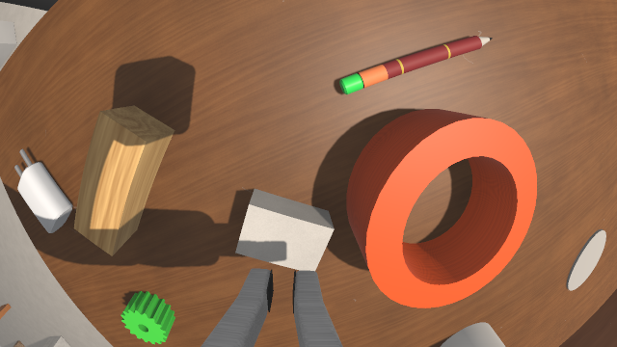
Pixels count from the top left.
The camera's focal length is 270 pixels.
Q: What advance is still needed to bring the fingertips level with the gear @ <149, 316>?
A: Estimated 2.5 cm.
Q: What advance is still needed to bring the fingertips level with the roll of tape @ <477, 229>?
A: Estimated 3.9 cm.
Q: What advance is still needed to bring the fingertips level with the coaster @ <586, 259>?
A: Estimated 7.8 cm.
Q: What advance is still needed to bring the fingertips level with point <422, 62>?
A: Estimated 4.7 cm.
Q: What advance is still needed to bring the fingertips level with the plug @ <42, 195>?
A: Estimated 1.9 cm.
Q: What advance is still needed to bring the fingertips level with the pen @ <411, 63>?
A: Estimated 4.6 cm.
